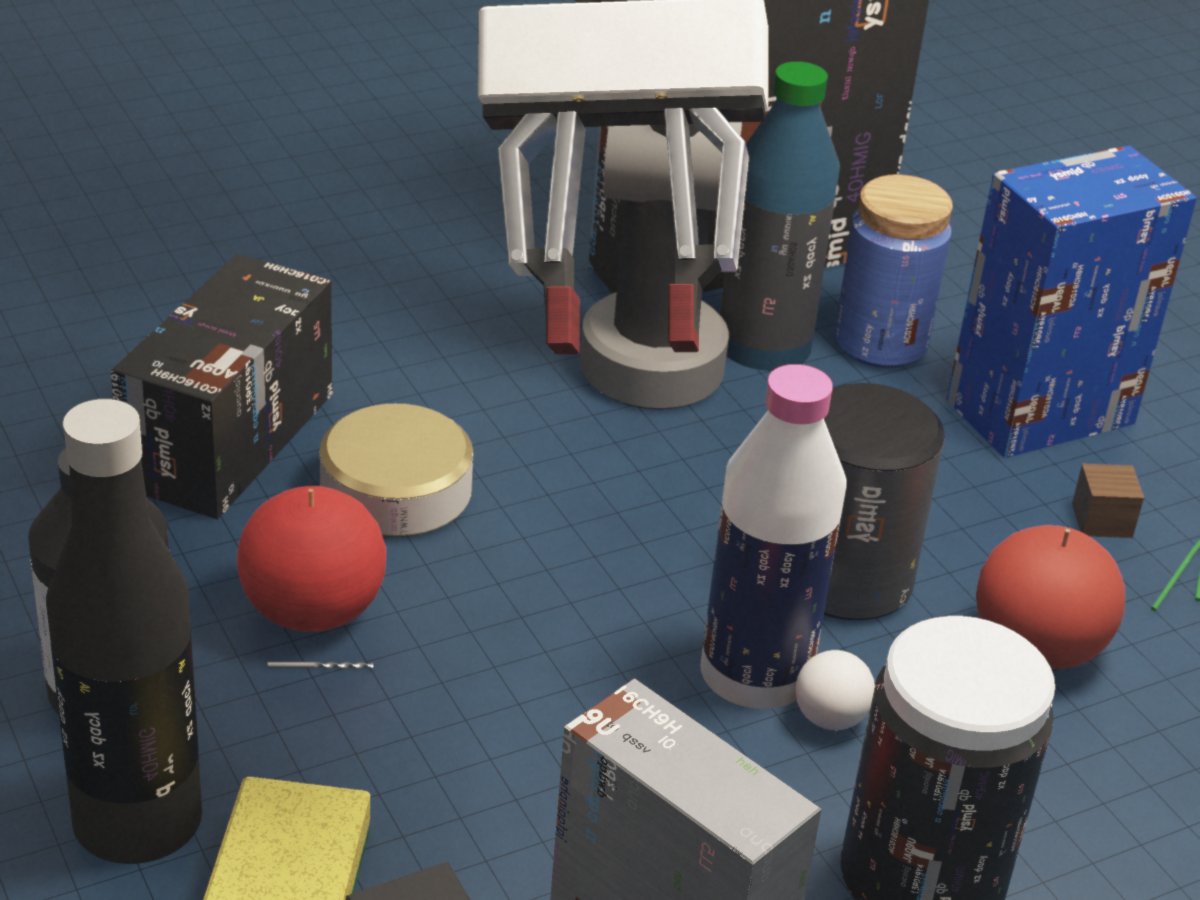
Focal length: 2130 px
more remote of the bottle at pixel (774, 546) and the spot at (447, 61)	the spot at (447, 61)
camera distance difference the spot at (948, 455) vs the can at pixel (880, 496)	0.2 meters
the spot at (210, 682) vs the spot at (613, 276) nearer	the spot at (210, 682)
